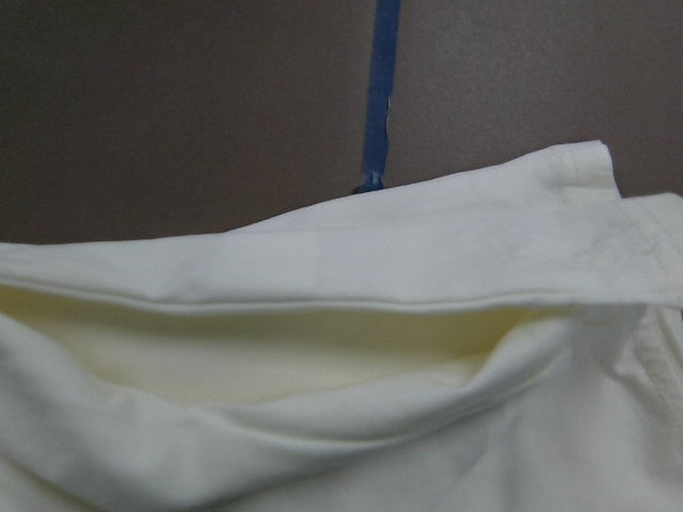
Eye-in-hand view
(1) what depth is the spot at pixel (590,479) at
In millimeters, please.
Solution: The camera is 176 mm from the spot at pixel (590,479).
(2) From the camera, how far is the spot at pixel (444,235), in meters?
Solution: I'd say 0.178 m.
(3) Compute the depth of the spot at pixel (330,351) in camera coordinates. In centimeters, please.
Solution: Depth: 17.5 cm.
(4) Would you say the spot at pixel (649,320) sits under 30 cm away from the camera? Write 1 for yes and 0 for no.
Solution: 1
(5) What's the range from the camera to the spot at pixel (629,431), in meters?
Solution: Around 0.179 m.
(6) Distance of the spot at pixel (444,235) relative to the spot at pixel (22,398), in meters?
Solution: 0.140 m
